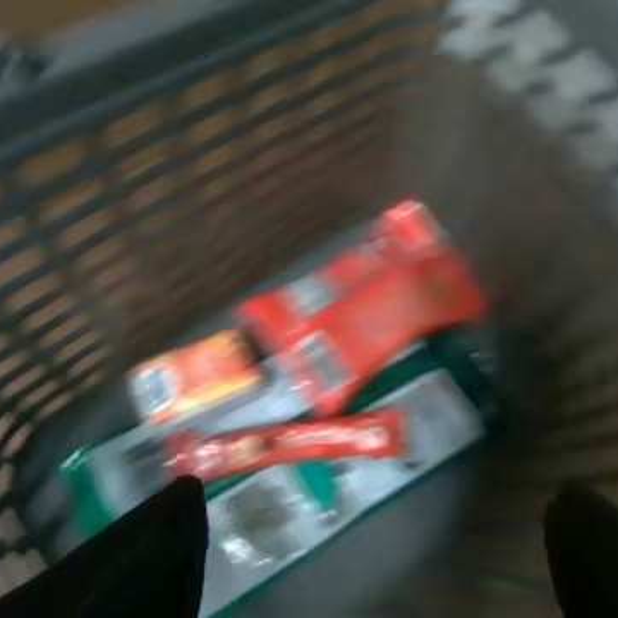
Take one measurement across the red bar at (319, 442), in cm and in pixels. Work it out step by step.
Physical size ≈ 16.7 cm
Endpoints: (165, 462), (408, 432)
Apparent size = √((408 - 165)² + (462 - 432)²) = 245 px
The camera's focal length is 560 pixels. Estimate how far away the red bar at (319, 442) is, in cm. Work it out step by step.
Distance from the camera = focal length · physical size / apparent size = 560 · 16.7 / 245 = 38.2 cm
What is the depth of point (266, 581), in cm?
35.3
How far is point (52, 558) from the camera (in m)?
0.336
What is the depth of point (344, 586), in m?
0.363
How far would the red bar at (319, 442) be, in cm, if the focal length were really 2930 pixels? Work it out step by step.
Distance from the camera = focal length · physical size / apparent size = 2930 · 16.7 / 245 = 199.7 cm
